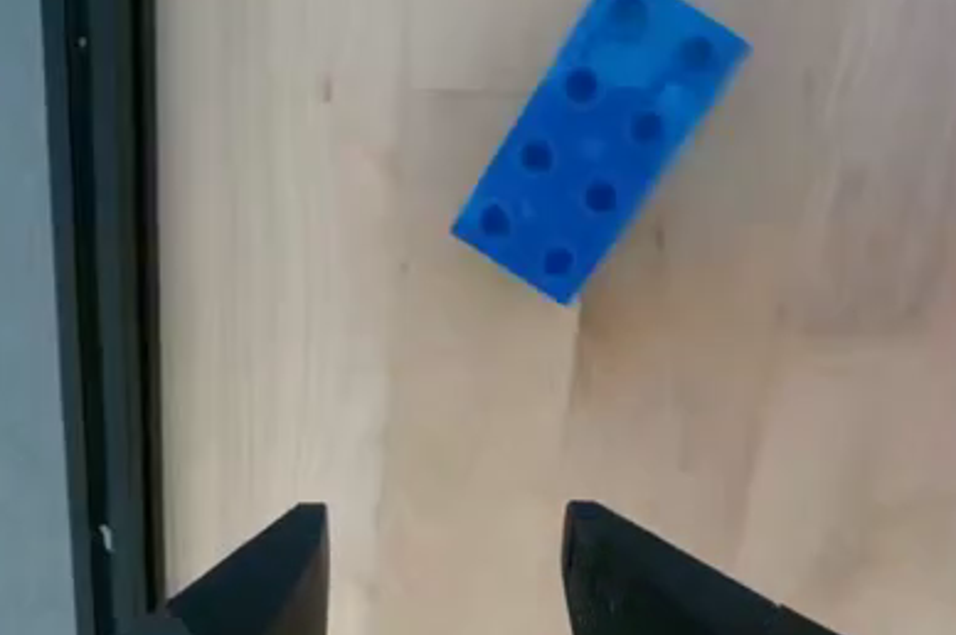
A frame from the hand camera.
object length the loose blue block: 6.2 cm
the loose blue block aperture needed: 3.1 cm
